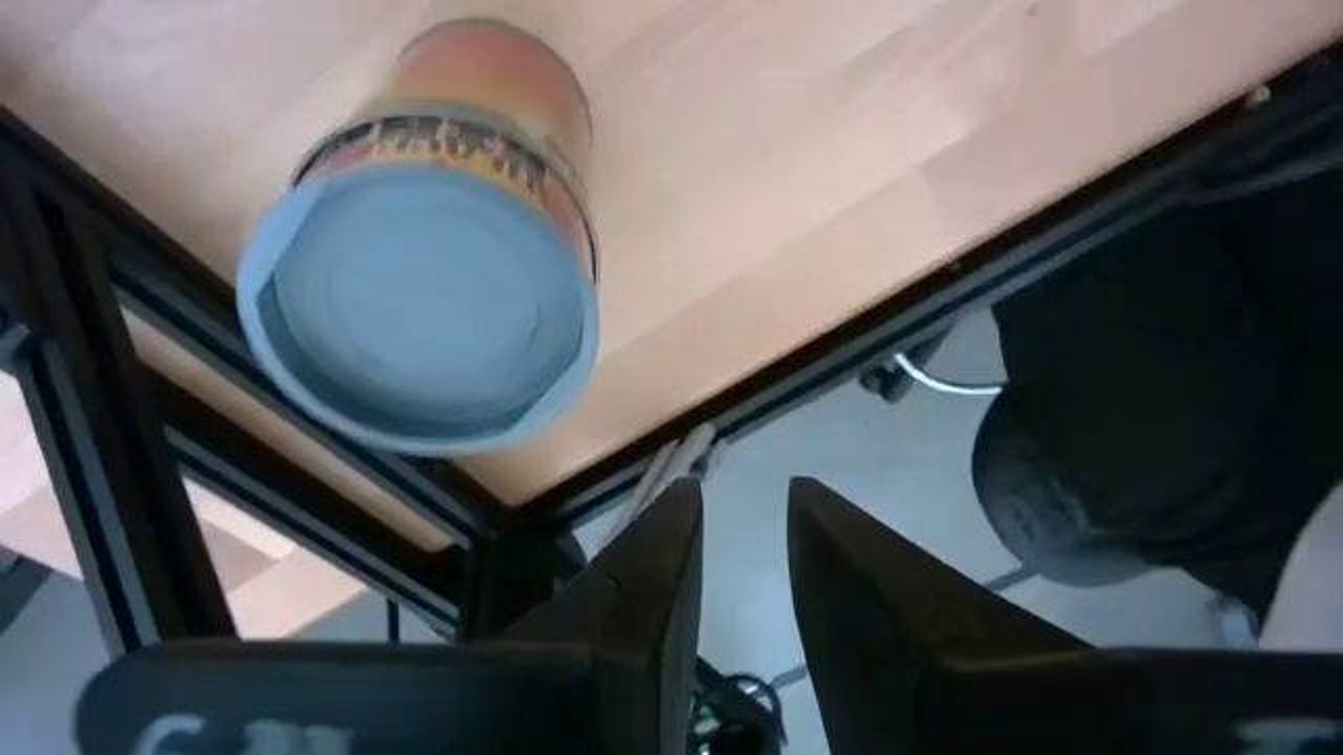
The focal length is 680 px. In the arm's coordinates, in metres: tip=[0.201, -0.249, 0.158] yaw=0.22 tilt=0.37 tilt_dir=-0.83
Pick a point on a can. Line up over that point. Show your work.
Can: at (431, 275)
Going straight down, the gripper lands at: (614, 144)
Error right in the picture ~ -0.048 m
Error up in the picture ~ 0.019 m, after correcting for the viewing angle (in raw pixels, the point is below the landing spot)
Picture right, in the arm's axes = (cos(yaw), sin(yaw)) = (cos(0.22), sin(0.22)) = (0.976, 0.218)
Picture up, in the arm's axes = (-sin(yaw), cos(yaw)) = (-0.218, 0.976)
Move = error right * picture right + error up * picture up = -0.048 * (0.976, 0.218) + 0.019 * (-0.218, 0.976) = (-0.051, 0.008) m
Goal = tip + move = (0.201, -0.249) + (-0.051, 0.008) = (0.150, -0.241) m
Distance to move = sqrt((-0.051)**2 + 0.008**2) = 0.052 m
Lined up before moving (within 0.02 m)? 0.052 >= 0.02, so no
